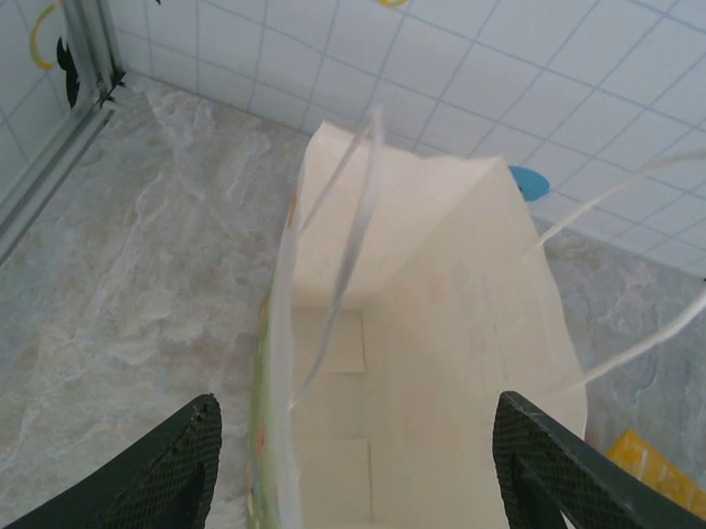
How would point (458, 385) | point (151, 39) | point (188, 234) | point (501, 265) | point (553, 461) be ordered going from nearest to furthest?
1. point (553, 461)
2. point (501, 265)
3. point (458, 385)
4. point (188, 234)
5. point (151, 39)

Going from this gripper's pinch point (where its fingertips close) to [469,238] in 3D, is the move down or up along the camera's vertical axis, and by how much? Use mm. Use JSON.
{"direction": "up", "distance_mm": 51}

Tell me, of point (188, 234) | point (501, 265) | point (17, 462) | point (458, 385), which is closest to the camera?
point (501, 265)

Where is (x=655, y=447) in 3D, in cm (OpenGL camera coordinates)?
(35.7, -21.3, -50.2)

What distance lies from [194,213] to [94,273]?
11.8 cm

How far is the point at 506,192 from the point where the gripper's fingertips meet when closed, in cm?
19.3

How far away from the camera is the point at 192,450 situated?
0.079 metres

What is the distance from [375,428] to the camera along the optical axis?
0.429 metres

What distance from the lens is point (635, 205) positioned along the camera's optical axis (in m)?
0.588

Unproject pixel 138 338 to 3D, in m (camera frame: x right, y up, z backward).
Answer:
(-0.202, -0.069, -0.407)

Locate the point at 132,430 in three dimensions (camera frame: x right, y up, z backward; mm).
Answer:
(-190, -142, -372)

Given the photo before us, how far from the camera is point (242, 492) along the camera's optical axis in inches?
14.71

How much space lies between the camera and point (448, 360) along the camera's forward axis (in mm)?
312

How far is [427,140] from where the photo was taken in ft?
1.871

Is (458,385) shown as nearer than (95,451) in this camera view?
Yes

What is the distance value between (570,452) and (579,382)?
6.22 inches

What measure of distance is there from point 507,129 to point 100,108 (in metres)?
0.502

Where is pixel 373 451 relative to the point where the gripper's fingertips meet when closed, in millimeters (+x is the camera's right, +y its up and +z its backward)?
(20, -146, -323)

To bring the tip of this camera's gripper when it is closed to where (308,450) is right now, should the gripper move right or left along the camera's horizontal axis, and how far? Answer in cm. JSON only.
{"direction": "left", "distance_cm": 4.2}

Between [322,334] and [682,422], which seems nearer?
[322,334]

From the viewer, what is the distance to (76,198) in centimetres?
45.2

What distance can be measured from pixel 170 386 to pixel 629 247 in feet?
2.182

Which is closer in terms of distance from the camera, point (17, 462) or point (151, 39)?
point (17, 462)

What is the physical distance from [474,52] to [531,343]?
0.349 meters

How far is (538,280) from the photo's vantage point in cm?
23.4

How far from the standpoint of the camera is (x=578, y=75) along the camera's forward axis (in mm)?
453

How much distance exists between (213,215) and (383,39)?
268mm
